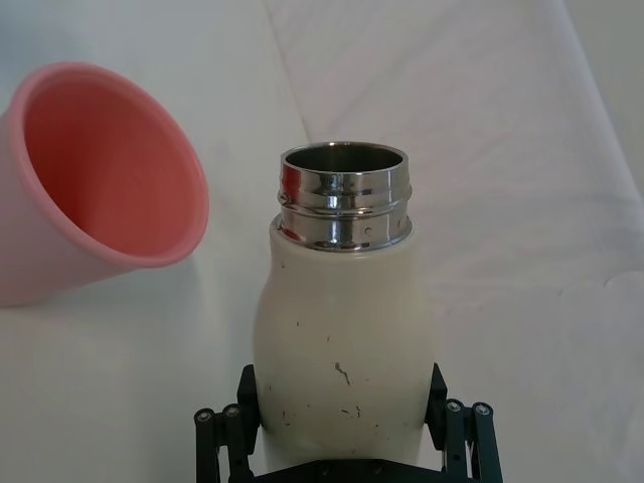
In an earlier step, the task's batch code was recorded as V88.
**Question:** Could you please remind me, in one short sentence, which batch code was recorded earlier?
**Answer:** The batch code recorded earlier was V88.

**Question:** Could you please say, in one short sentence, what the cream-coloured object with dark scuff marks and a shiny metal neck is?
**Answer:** It is a bottle with its lid off.

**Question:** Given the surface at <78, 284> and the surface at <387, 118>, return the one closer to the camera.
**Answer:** the surface at <78, 284>

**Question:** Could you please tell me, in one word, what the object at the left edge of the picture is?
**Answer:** Cup

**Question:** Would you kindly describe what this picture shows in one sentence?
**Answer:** A black gripper is around a cream bottle with an open metal neck, with a pink cup to its left and white fabric in the background.

